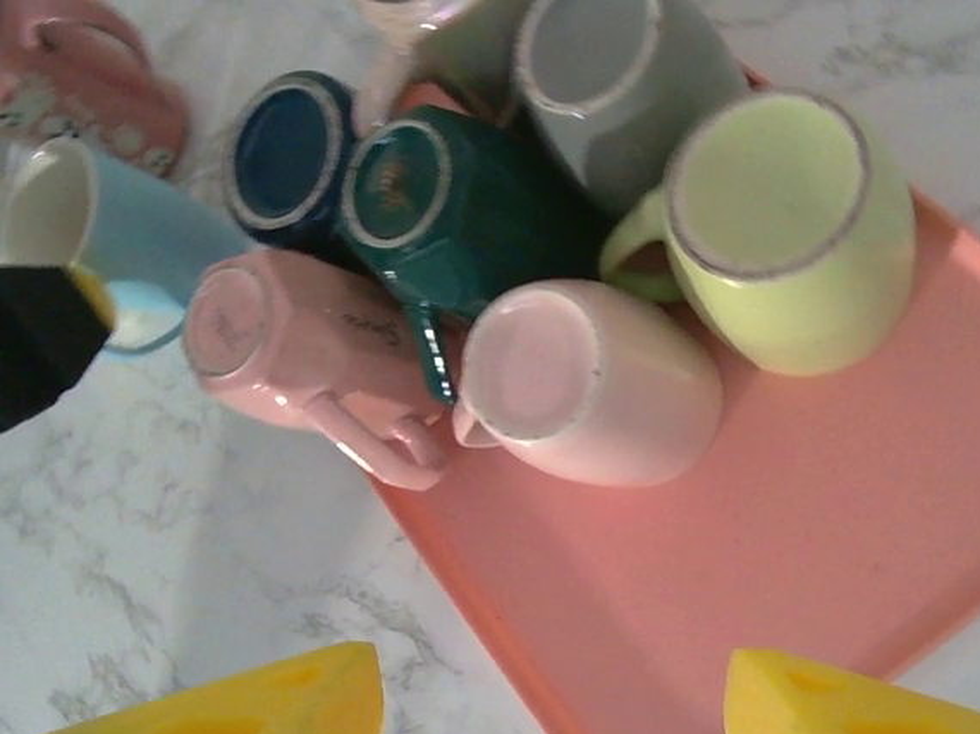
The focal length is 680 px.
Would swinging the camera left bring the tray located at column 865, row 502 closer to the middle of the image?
No
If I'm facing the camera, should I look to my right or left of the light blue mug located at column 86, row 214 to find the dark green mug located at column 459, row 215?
Left
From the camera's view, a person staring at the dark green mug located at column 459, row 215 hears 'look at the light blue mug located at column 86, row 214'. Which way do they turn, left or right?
Left
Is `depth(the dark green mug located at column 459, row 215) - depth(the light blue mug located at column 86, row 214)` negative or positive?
Negative
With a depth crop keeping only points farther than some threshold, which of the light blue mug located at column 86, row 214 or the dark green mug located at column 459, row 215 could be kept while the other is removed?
The light blue mug
